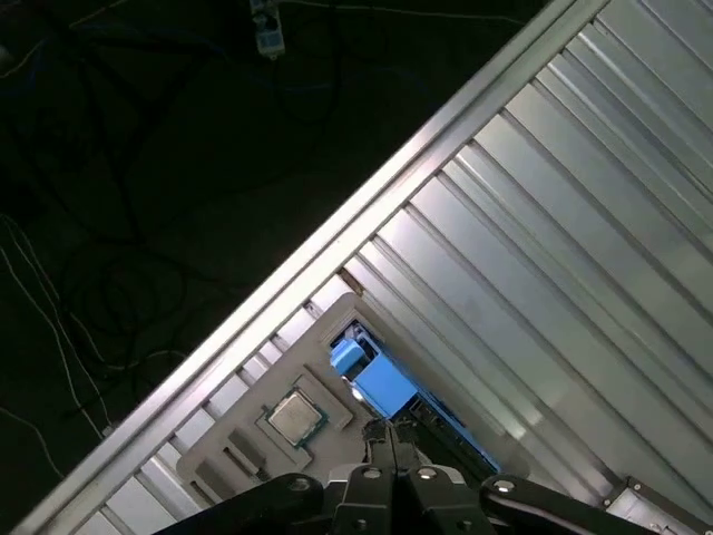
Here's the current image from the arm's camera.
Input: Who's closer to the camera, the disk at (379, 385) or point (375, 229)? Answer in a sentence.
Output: The disk at (379, 385) sits closer.
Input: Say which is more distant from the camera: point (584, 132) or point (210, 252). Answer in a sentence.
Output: I'd go with point (210, 252).
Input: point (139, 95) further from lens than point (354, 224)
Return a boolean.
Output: true
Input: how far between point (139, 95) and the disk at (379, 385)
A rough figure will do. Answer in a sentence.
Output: They're about 1281 millimetres apart.
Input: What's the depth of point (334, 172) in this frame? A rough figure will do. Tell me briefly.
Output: 1224 millimetres, roughly.
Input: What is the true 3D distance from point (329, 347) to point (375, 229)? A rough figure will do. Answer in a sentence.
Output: It comes to 108 millimetres.
